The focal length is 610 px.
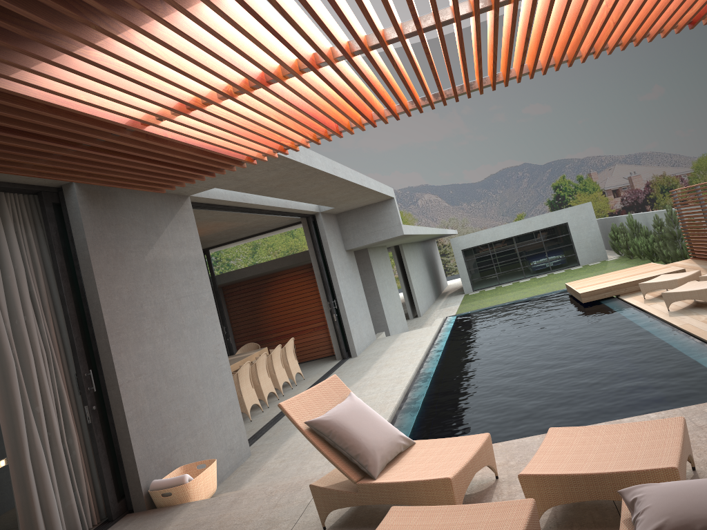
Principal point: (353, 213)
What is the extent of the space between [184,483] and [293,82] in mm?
3565

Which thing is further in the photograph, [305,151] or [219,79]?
[305,151]

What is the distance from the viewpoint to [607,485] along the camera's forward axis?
9.77ft

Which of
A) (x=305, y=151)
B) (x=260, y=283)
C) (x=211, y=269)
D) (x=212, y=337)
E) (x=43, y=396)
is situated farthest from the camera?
(x=260, y=283)

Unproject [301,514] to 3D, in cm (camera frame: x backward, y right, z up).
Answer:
(-426, -36, -210)

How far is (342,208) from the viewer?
1408 centimetres

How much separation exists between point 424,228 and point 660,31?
1488 cm

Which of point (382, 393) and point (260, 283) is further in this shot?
point (260, 283)

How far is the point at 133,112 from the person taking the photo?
370 cm

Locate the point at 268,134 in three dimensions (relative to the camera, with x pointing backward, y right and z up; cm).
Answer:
(-503, -70, 66)

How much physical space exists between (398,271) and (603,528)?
70.2 feet

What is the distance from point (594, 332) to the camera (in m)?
9.33

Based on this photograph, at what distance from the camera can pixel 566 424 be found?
18.3 ft

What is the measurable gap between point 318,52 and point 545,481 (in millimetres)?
2582

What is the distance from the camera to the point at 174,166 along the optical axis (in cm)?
523

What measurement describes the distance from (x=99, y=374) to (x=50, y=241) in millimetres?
1258

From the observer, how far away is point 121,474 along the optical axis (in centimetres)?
535

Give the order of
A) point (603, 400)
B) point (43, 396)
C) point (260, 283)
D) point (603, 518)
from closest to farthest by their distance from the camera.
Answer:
point (603, 518) → point (43, 396) → point (603, 400) → point (260, 283)

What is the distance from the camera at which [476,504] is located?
9.85 ft

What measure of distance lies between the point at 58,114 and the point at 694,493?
345 cm

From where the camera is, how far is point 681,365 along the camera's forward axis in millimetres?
6462

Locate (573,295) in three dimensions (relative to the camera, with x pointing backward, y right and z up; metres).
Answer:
(-13.55, 4.89, -1.82)

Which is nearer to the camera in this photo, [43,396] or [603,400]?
[43,396]
